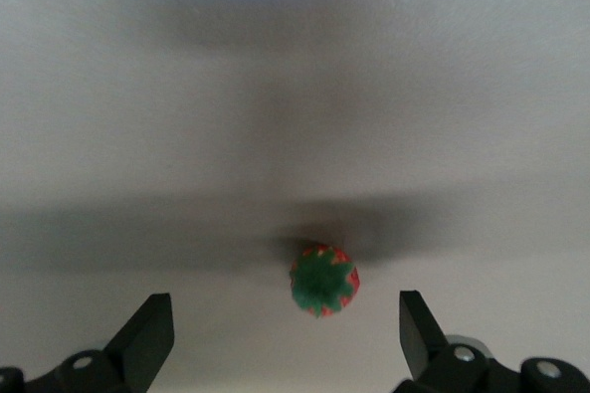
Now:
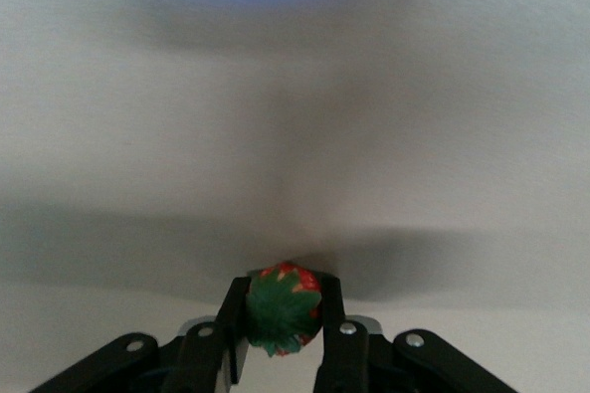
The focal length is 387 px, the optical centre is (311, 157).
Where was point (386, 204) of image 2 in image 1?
[387, 171]
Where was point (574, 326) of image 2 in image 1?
[565, 266]
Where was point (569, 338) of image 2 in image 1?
[562, 278]
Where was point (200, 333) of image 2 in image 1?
on the gripper
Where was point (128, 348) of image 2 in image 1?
on the gripper
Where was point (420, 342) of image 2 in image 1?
on the gripper
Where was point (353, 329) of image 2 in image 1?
on the gripper
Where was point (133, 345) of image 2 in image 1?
on the gripper
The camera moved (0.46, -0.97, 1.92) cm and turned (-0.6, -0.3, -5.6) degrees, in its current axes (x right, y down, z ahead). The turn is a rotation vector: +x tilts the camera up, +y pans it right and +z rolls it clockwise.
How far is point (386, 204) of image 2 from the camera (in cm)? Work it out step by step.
Match in image 1: (387, 171)
Lens distortion: small
Without the rotation = (387, 171) rotated by (0.6, 0.3, 5.6) degrees = (388, 174)
Shift in y = 174 − 204 = -30 px
Pixels from centre = 174 − 157 = 17 px
Depth = (focal length × move down − pixels from centre × move ahead) ÷ shift = (387 × (-0.97) − 17 × 1.92) ÷ (-30) = (-375.39 − 32.64) ÷ (-30) = -408.03 ÷ (-30) = 13.6 cm
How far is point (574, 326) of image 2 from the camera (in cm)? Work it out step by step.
Match in image 1: (565, 266)
Lens distortion: small
Without the rotation = (565, 266) rotated by (0.6, 0.3, 5.6) degrees = (555, 286)
Shift in y = 286 − 326 = -40 px
Pixels from centre = 286 − 157 = 129 px
Depth = (focal length × move down − pixels from centre × move ahead) ÷ shift = (387 × (-0.97) − 129 × 1.92) ÷ (-40) = (-375.39 − 247.68) ÷ (-40) = -623.07 ÷ (-40) = 15.6 cm
